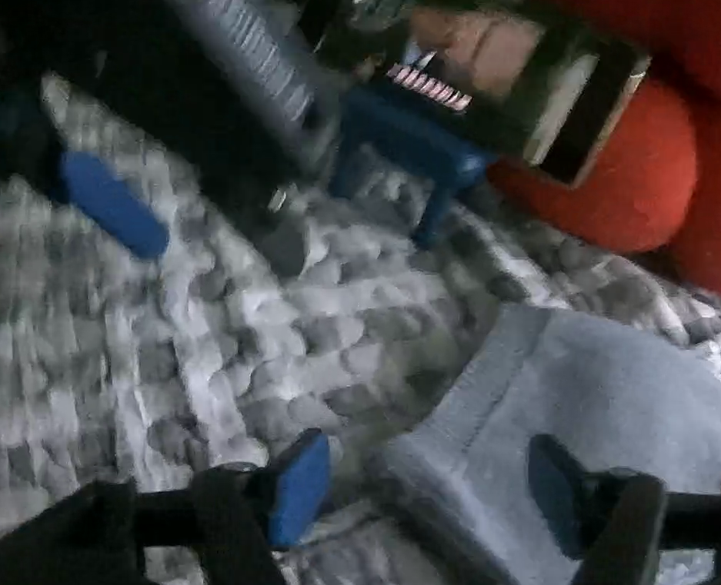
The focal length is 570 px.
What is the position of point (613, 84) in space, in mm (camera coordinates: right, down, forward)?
(111, -95, 226)

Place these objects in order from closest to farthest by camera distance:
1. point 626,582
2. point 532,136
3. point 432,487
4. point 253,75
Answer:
point 626,582 → point 253,75 → point 432,487 → point 532,136

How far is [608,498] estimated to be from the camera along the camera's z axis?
0.283ft

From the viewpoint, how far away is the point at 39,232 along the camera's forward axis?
0.757 ft

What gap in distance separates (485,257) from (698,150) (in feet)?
0.50

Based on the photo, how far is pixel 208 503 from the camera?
0.09m

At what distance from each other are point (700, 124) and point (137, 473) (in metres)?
0.34

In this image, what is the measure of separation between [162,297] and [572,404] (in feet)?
0.54

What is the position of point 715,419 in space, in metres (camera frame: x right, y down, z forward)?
(0.152, 0.055, 0.208)

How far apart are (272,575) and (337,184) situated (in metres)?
0.24

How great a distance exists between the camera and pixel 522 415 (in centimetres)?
19.8

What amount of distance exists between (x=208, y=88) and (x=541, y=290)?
0.20 meters

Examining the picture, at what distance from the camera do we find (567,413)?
199 millimetres

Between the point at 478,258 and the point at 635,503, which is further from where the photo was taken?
the point at 478,258

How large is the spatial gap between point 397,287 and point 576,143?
10.4 centimetres

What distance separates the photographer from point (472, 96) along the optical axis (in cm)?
24.9

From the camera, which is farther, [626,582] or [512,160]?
[512,160]

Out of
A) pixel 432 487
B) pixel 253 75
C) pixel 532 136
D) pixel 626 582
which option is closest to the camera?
pixel 626 582

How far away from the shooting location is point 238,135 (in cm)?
11.1

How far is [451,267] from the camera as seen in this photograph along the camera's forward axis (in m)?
0.27

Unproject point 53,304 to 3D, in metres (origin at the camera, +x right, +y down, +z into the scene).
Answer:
(-0.124, 0.004, 0.206)

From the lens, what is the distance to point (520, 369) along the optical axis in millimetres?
210

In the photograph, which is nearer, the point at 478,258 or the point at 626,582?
the point at 626,582
